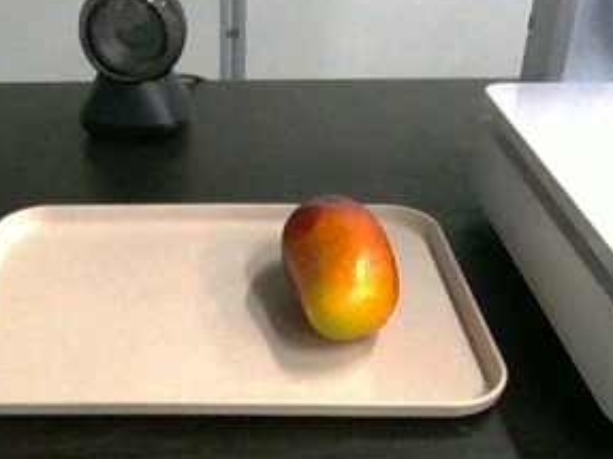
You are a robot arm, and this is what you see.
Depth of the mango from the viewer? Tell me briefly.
Roughly 0.462 metres.

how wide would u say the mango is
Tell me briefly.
My estimate is 0.060 metres.

